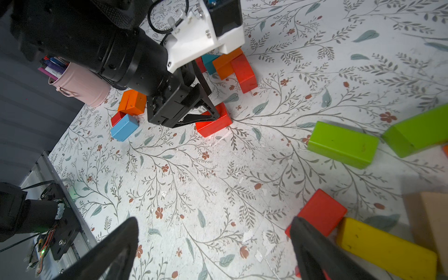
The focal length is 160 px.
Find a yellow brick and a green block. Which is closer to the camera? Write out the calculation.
Yellow brick: pixel (391, 250), depth ~ 13.6 cm
Green block: pixel (344, 145), depth ~ 17.8 cm
Compare the depths: 13.6 < 17.8
Answer: yellow brick
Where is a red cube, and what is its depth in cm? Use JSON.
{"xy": [322, 212], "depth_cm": 16.3}
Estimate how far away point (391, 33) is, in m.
0.231
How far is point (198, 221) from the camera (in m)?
0.242
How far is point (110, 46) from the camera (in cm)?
14.8
